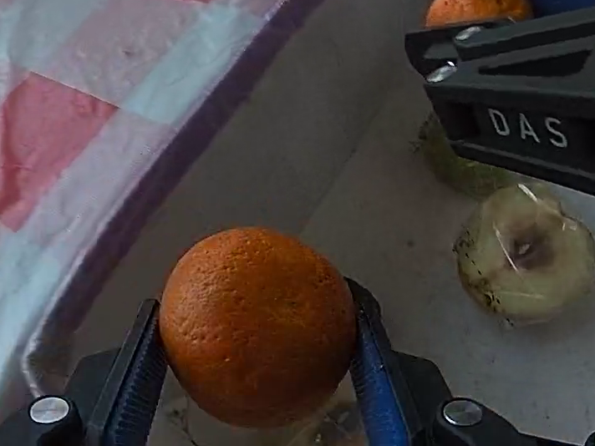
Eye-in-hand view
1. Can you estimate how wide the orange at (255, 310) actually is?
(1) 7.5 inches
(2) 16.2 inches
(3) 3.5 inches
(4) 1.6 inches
(4)
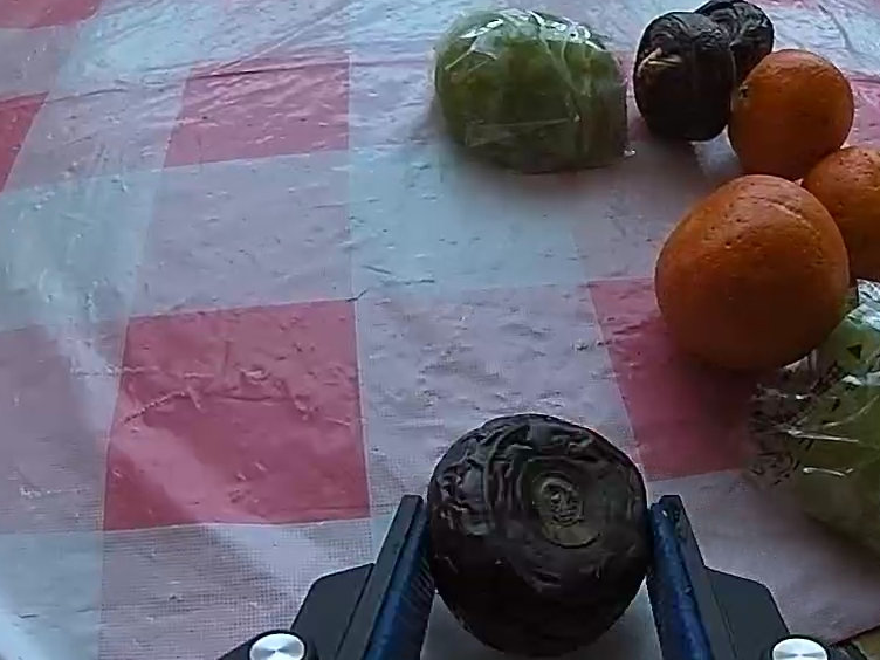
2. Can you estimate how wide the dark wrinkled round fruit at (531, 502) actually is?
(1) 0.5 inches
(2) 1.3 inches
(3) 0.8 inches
(2)
